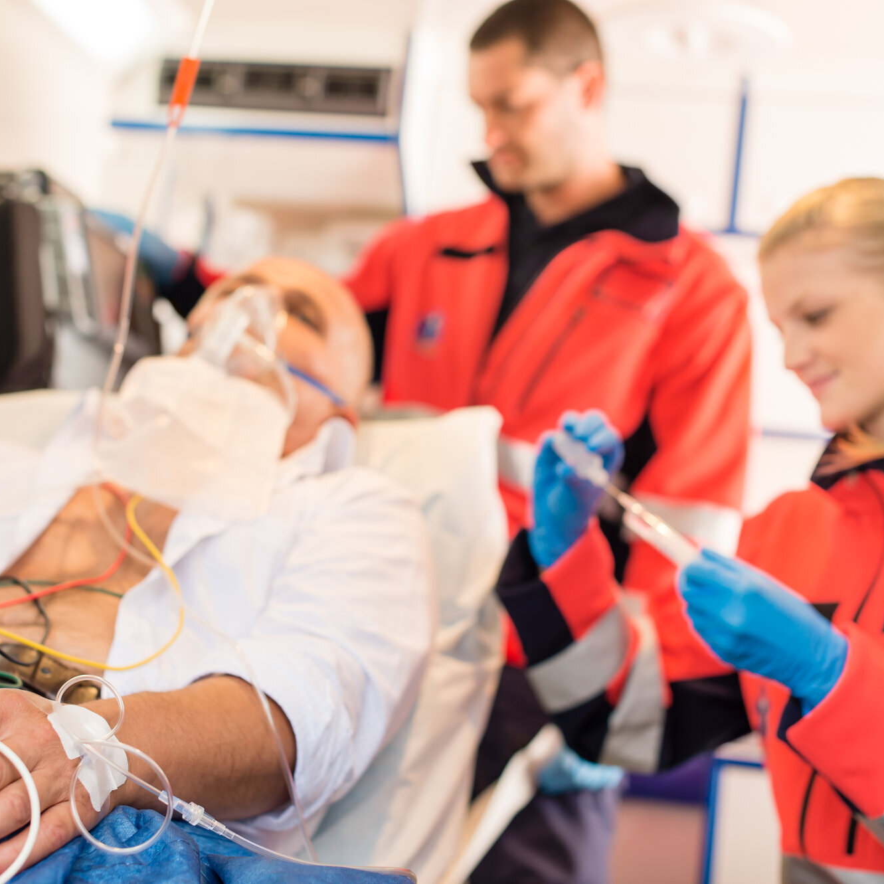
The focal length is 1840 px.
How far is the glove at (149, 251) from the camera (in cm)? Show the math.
Edge pixels: (101, 209), (168, 284)
Actual span ≈ 13.3 cm
Apparent span = √((168 − 101)² + (284 − 209)²) = 101 px
Depth = focal length × actual span ÷ apparent span = 1840 × 13.3 ÷ 101 = 242.3 cm
